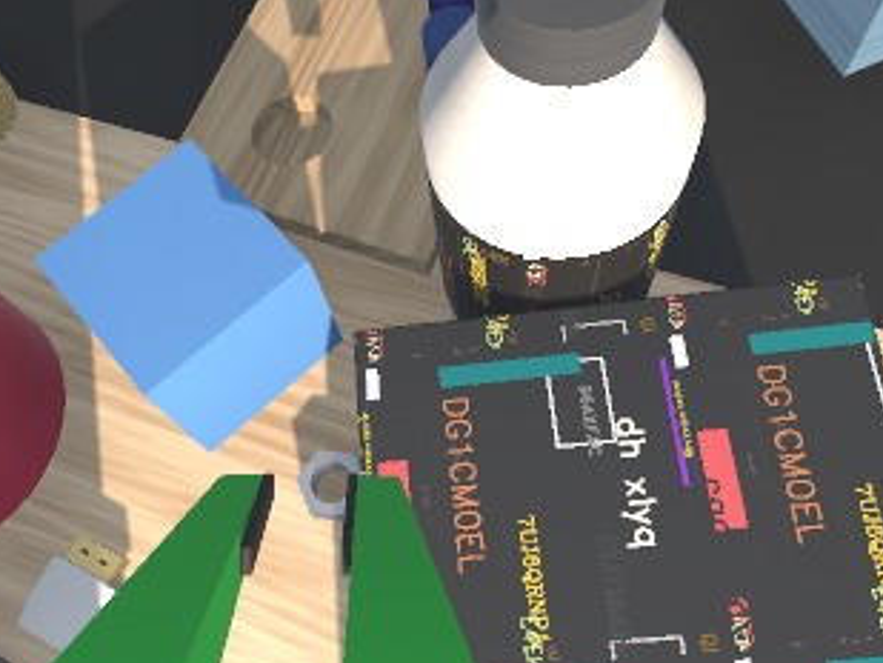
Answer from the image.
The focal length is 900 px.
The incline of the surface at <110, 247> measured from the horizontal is 0 degrees.
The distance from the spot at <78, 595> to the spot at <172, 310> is 3.1 inches.
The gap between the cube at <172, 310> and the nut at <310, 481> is 0.9 inches.
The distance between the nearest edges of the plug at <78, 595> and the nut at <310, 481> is 1.9 inches.
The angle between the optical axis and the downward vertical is 23 degrees.
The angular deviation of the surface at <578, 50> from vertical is 0 degrees.
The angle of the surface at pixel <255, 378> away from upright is 0 degrees.
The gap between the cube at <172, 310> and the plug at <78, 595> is 1.3 inches.
